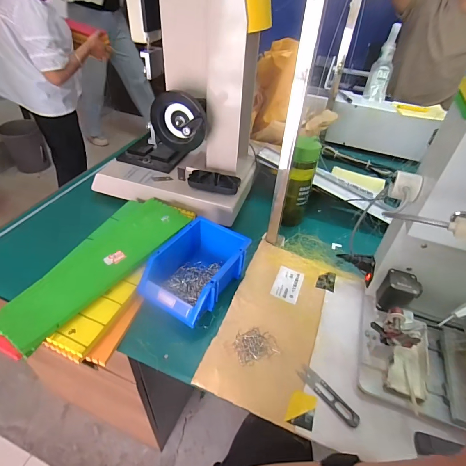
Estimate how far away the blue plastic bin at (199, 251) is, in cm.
55.6
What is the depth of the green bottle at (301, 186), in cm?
64.9
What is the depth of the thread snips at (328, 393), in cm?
44.1
